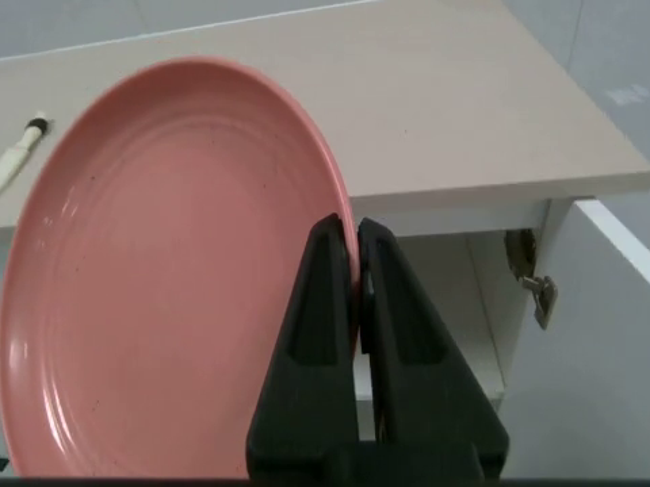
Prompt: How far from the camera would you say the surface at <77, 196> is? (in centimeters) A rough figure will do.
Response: 19 cm

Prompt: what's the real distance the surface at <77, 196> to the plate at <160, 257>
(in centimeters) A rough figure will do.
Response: 5 cm

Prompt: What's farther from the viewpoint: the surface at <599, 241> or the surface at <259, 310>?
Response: The surface at <599, 241>

